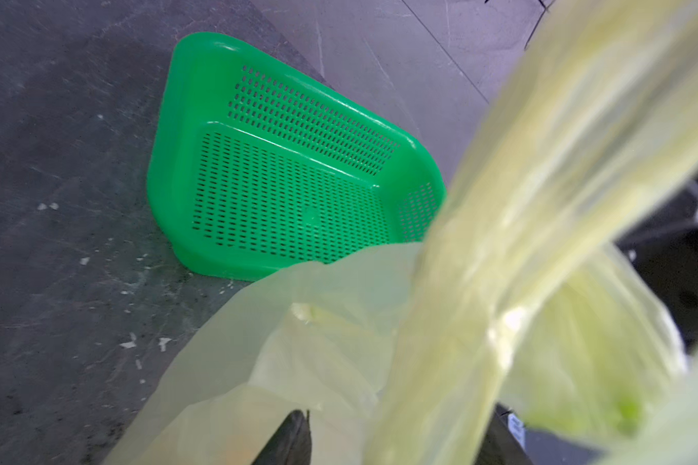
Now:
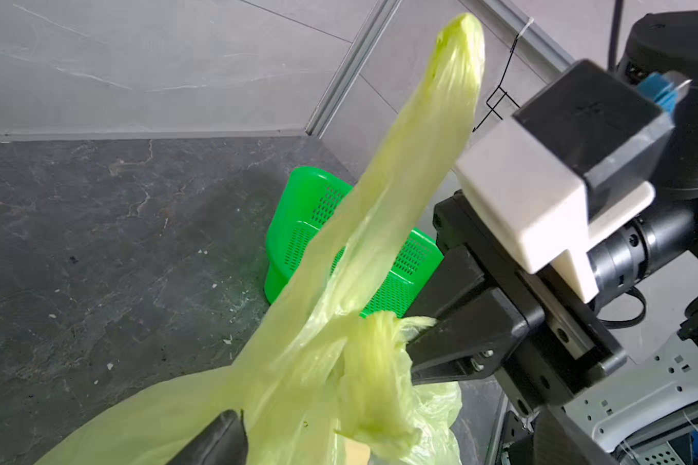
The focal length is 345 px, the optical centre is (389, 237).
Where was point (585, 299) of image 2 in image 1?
moved
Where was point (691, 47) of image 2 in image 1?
moved
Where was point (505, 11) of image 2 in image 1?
out of view
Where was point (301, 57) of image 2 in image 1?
out of view
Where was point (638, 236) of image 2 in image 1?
moved
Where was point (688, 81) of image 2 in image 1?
out of view
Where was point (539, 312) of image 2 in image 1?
moved
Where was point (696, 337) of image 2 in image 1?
moved
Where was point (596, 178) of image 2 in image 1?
moved
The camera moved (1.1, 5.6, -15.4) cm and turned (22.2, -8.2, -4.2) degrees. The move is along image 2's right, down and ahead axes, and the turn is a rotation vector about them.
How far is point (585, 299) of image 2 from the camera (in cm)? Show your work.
Match in image 1: it moved, so can't triangulate
Depth by eye ≈ 14.7 cm
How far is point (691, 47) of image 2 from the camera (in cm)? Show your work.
Match in image 1: it moved, so can't triangulate
Depth by eye ≈ 12.8 cm
